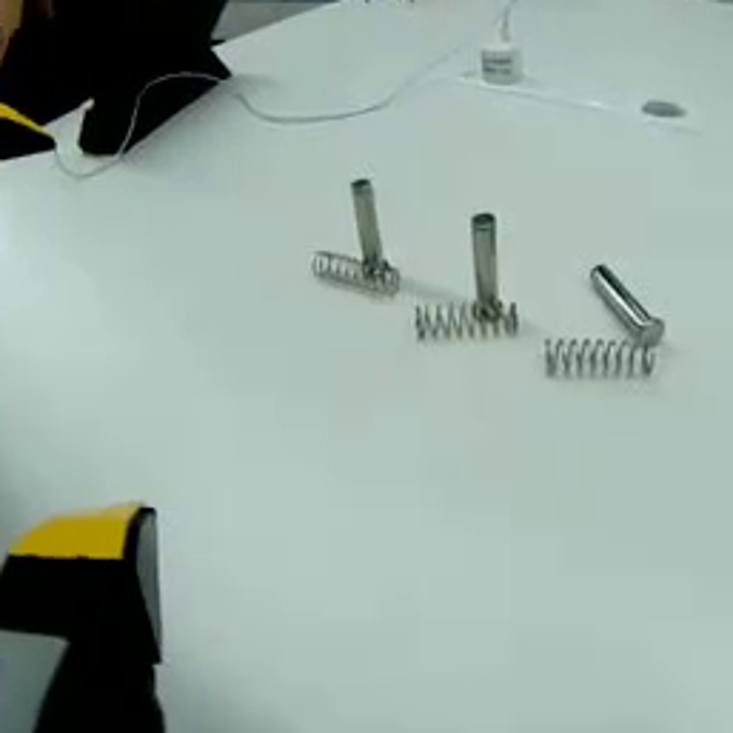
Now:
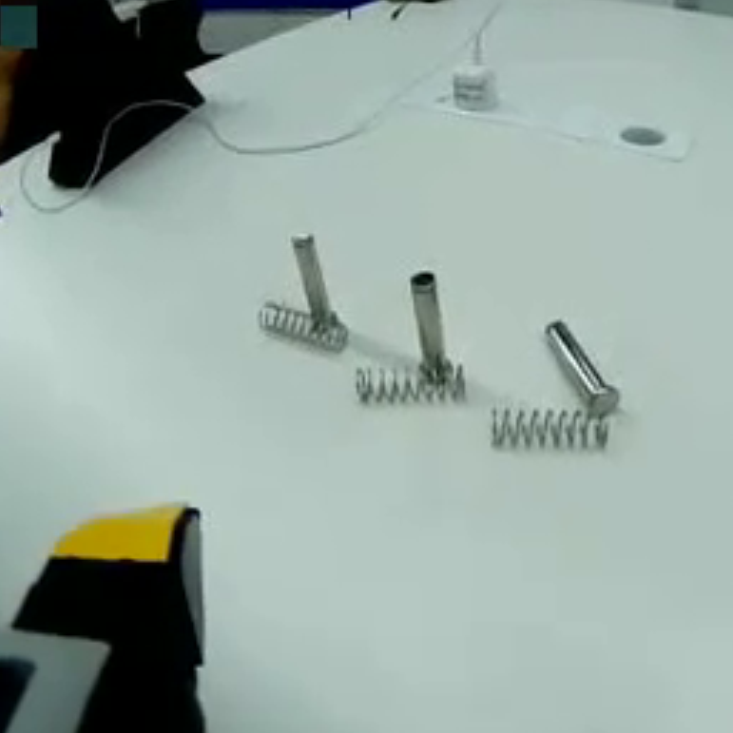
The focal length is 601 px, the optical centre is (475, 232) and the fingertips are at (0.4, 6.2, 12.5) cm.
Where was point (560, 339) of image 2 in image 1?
[604, 280]
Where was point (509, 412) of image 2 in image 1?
[561, 341]
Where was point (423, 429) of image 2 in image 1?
[477, 360]
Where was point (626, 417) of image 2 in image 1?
[671, 351]
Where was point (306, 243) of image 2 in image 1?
[363, 187]
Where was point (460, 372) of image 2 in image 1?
[513, 309]
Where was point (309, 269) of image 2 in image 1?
[365, 214]
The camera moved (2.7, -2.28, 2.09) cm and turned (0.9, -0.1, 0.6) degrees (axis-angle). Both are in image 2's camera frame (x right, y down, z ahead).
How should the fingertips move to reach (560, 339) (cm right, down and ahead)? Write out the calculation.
Match in image 1: (604, 280)
Lens distortion: small
With the camera's turn undone = (604, 280) rotated by (-0.9, 0.1, -0.6) degrees = (606, 288)
Disparity in y = 288 - 339 = -51 px
Pixels from centre = 288 - 232 = 56 px
Depth = (focal length * move down - pixels from centre * move ahead) / disparity = (601 * (-2.28) - 56 * 2.09) / (-51) = (-1370.28 - 117.04) / (-51) = -1487.32 / (-51) = 29.2 cm
Right of the camera = (x - centre x) * depth / focal length = (560 - 475) * 29.2 / 601 = 4.1 cm
Down from the camera = (y - centre y) * depth / focal length = (339 - 232) * 29.2 / 601 = 5.2 cm
From the fingertips = (right, down, depth) - fingertips = (4.1, 5.2, 29.2) - (0.4, 6.2, 12.5) = (3.7, -1.0, 16.7) cm
Between the fingers? no
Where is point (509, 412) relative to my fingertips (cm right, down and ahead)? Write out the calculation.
Match in image 1: (561, 341)
Lens distortion: small
With the camera's turn undone = (561, 341) rotated by (-0.9, 0.1, -0.6) degrees = (564, 350)
Disparity in y = 350 - 412 = -62 px
Pixels from centre = 350 - 232 = 118 px
Depth = (focal length * move down - pixels from centre * move ahead) / disparity = (601 * (-2.28) - 118 * 2.09) / (-62) = (-1370.28 - 246.62) / (-62) = -1616.9 / (-62) = 26.1 cm
Right of the camera ≈ 1.5 cm
Down from the camera ≈ 8.1 cm
From the fingertips = (right, down, depth) - fingertips = (1.5, 8.1, 26.1) - (0.4, 6.2, 12.5) = (1.1, 1.9, 13.6) cm
Between the fingers? no
